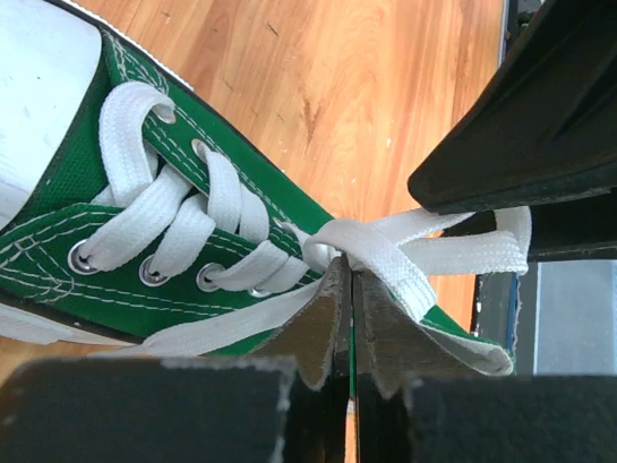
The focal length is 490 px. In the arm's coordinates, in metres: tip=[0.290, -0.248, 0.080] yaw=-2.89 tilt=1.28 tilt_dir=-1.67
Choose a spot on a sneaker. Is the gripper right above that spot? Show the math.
Sneaker: at (86, 217)
Going straight down, the gripper lands at: (352, 268)
Offset right in the picture ≈ -0.068 m
Offset up in the picture ≈ 0.007 m
Picture right, in the arm's axes = (cos(yaw), sin(yaw)) = (cos(-2.89), sin(-2.89)) = (-0.969, -0.249)
Picture up, in the arm's axes = (-sin(yaw), cos(yaw)) = (0.249, -0.969)
Move = offset right · picture right + offset up · picture up = -0.068 · (-0.969, -0.249) + 0.007 · (0.249, -0.969) = (0.068, 0.010) m
New position = tip + move = (0.290, -0.248) + (0.068, 0.010) = (0.358, -0.238) m
Length of the move = √(0.068² + 0.010²) = 0.069 m
Lined up (within 0.02 m)? 0.069 ≥ 0.02, so no
